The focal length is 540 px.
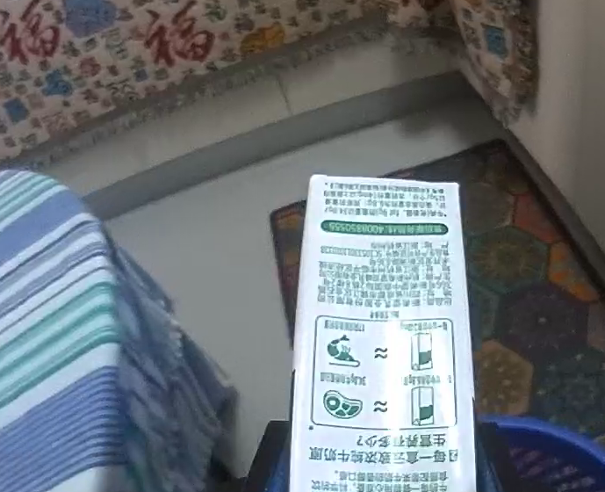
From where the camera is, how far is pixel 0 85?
0.850 metres

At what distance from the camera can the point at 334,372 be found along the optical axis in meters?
0.114

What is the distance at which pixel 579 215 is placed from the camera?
0.671 metres

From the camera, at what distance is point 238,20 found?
868 mm

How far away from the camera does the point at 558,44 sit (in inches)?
22.43

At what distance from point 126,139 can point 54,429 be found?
849 millimetres

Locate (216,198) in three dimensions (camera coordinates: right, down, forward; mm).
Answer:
(-178, -98, 1099)

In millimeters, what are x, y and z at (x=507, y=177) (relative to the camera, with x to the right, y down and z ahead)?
(366, -129, 920)

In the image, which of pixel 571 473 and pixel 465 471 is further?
pixel 571 473

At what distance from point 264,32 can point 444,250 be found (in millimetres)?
857

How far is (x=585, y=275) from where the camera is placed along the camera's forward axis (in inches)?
28.99

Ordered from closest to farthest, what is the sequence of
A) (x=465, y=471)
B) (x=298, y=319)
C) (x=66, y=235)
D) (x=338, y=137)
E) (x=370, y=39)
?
(x=465, y=471) < (x=298, y=319) < (x=66, y=235) < (x=370, y=39) < (x=338, y=137)

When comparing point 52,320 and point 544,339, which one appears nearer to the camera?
point 52,320

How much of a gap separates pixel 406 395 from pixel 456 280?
3.1 centimetres

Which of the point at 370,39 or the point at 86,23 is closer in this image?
the point at 86,23

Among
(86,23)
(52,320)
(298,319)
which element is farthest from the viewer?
(86,23)

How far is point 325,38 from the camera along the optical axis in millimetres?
922

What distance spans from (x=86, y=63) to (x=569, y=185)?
2.655 feet

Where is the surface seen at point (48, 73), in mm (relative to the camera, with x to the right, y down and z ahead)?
(-461, -313, 859)

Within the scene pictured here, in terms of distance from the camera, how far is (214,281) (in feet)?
3.079

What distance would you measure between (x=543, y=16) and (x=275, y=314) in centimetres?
58.8

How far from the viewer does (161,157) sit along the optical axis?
3.475 feet

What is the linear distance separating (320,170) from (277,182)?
0.294 ft
